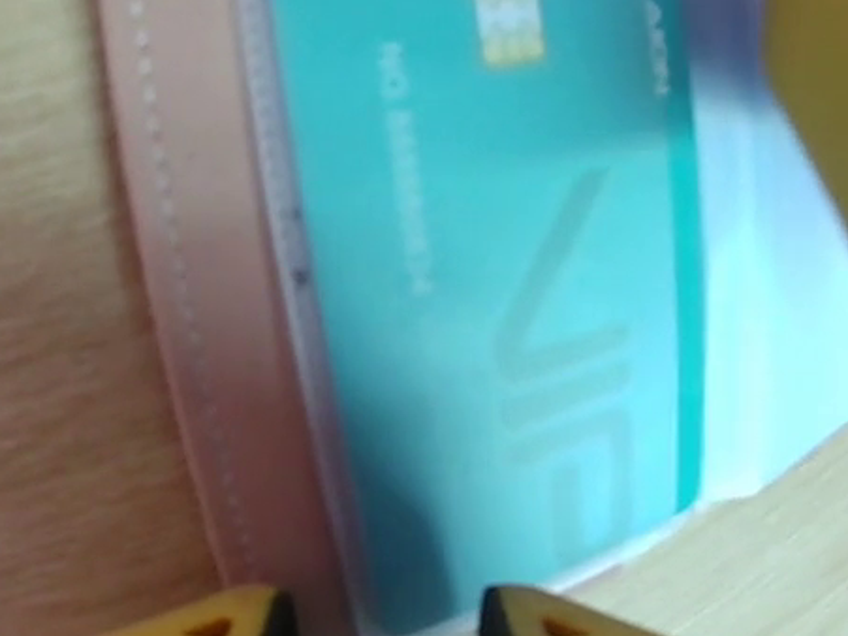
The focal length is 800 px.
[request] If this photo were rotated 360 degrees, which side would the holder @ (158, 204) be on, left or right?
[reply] left
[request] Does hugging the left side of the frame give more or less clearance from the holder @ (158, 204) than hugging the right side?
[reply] less
